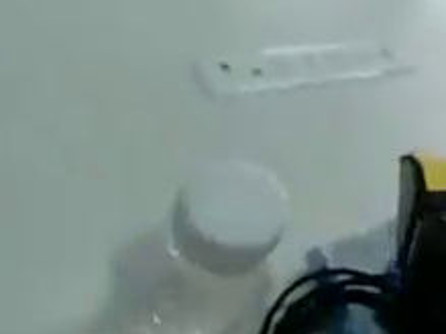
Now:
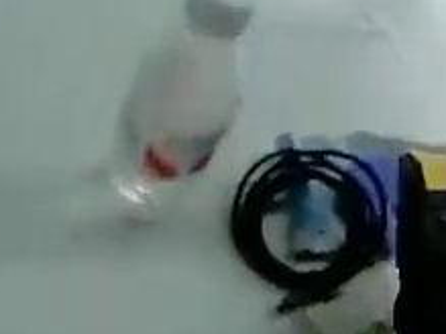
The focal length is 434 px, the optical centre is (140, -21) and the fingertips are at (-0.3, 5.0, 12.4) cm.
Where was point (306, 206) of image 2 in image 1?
[345, 330]
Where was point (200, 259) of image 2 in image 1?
out of view
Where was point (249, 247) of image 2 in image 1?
out of view
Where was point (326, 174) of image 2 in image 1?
[367, 291]
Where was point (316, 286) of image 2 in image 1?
out of view
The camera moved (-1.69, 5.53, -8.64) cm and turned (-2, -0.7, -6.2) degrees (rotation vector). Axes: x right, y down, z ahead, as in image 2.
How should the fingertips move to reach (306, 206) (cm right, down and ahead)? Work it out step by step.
Same point in image 1: (345, 330)
Lens distortion: too large to triangulate
Depth by eye ≈ 27.3 cm
Right of the camera ≈ 12.3 cm
Down from the camera ≈ 16.8 cm
From the fingertips = (right, down, depth) - fingertips = (12.3, 16.8, 27.3) - (-0.3, 5.0, 12.4) = (12.6, 11.8, 14.9) cm
Between the fingers? no
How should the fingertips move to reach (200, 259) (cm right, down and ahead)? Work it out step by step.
Same point in image 1: out of view, so can't triangulate
Depth by eye ≈ 24.3 cm
Right of the camera ≈ 4.0 cm
Down from the camera ≈ 18.6 cm
From the fingertips = (right, down, depth) - fingertips = (4.0, 18.6, 24.3) - (-0.3, 5.0, 12.4) = (4.3, 13.6, 11.9) cm
Between the fingers? no
